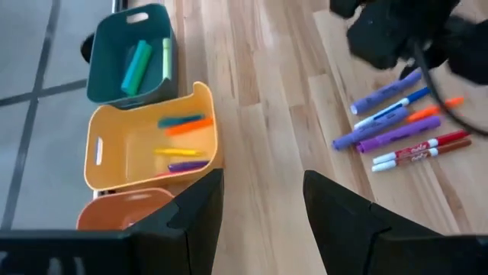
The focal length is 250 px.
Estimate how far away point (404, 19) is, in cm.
22.6
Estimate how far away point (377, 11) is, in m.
0.233
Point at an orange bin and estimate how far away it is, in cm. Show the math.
Pixel: (124, 166)
Opposite edges: (86, 150), (216, 128)
Span in the image = sqrt((216 - 86)^2 + (150 - 128)^2) = 132 px
True span ≈ 20.5 cm
Distance = focal length * true span / span in the image = 250 * 20.5 / 132 = 38.8 cm
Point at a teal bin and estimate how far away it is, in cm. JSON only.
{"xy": [120, 31], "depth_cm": 50.3}
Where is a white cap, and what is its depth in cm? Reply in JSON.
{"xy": [386, 165], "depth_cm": 35.3}
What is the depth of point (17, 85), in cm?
185.8
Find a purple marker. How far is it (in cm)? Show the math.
Pixel: (429, 123)
Opposite edges: (358, 149), (439, 119)
Span in the image = sqrt((439 - 358)^2 + (149 - 119)^2) = 86 px
True span ≈ 12.1 cm
Distance = focal length * true span / span in the image = 250 * 12.1 / 86 = 35.2 cm
